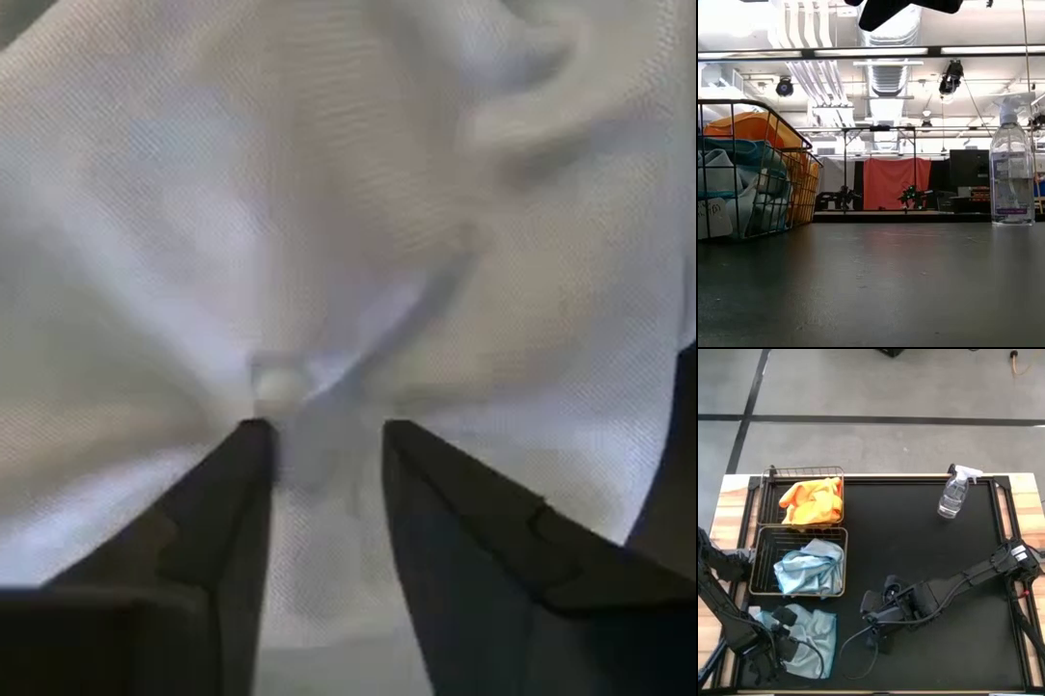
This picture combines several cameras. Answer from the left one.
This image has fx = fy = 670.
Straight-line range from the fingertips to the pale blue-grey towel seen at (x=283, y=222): 4 cm.
